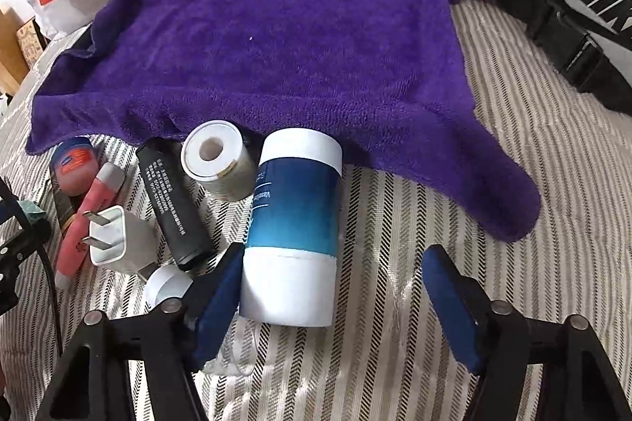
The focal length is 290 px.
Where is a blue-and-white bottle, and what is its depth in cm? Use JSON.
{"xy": [293, 229], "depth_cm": 10.0}
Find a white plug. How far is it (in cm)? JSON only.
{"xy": [117, 236], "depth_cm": 10.5}
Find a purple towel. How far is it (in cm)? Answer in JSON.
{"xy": [260, 49], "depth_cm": 18.6}
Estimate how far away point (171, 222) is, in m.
0.125
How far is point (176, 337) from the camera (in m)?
0.060
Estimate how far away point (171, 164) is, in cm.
14.2
